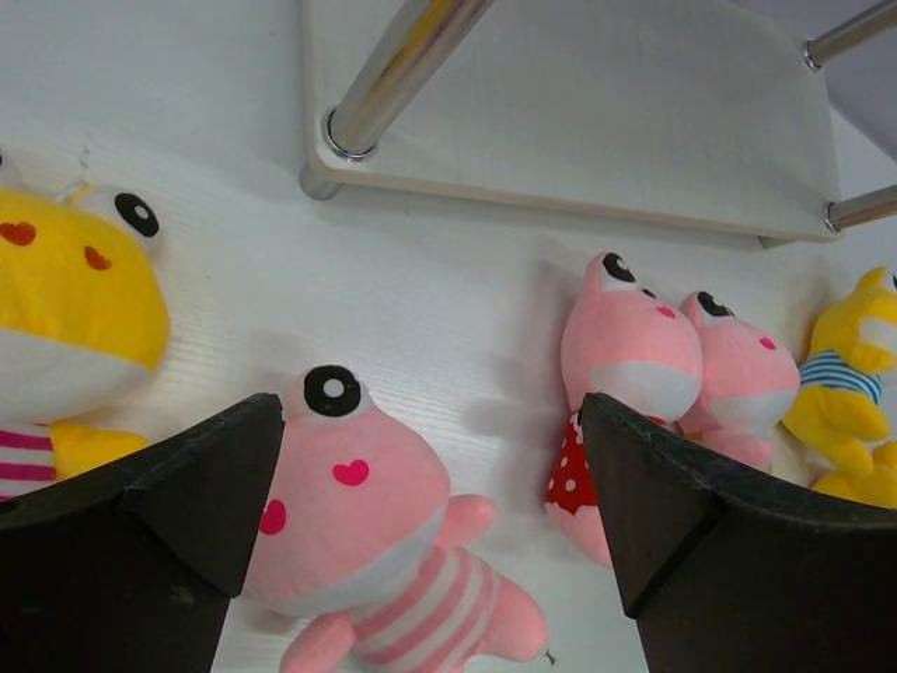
> In this picture, the yellow plush doll @ x=81, y=304 is left of the gripper or right?
Left, that's it.
> Looking at the image, does the pink striped toy @ x=359, y=553 sit to the right of the end effector?
no
> how far away is the yellow plush doll @ x=81, y=304 from the camera in this shot
Depth: 213 mm.
